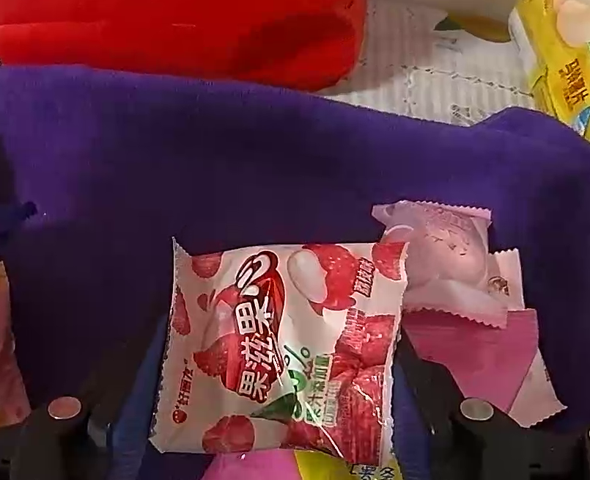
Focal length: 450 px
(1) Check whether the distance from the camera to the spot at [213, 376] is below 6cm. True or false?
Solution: false
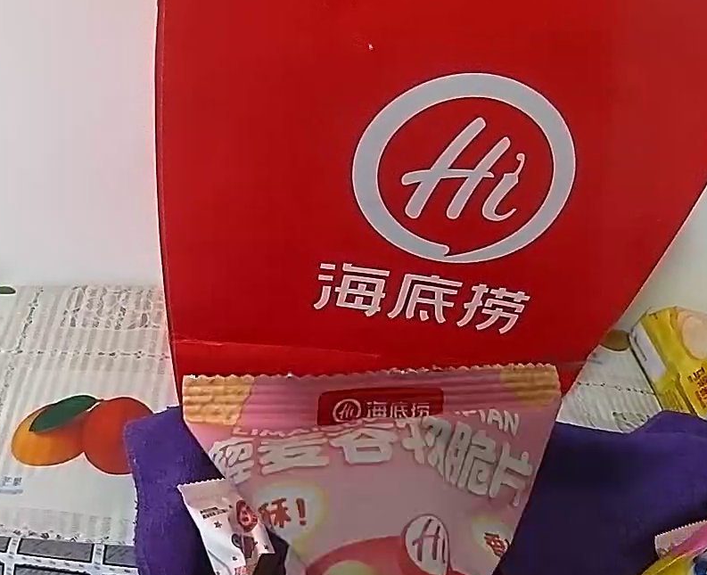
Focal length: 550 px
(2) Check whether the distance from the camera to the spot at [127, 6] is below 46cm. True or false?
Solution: true
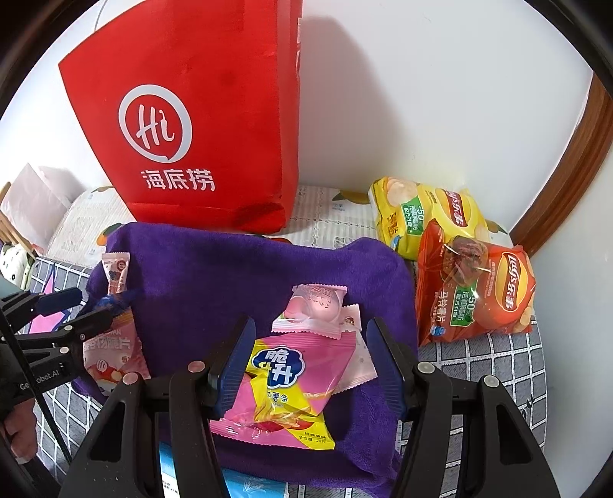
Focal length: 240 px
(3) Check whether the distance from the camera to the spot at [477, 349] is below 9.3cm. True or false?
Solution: false
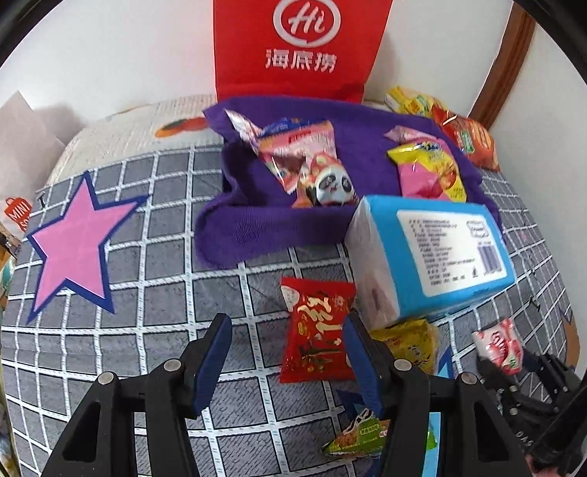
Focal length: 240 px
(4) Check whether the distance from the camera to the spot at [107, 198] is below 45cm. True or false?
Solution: true
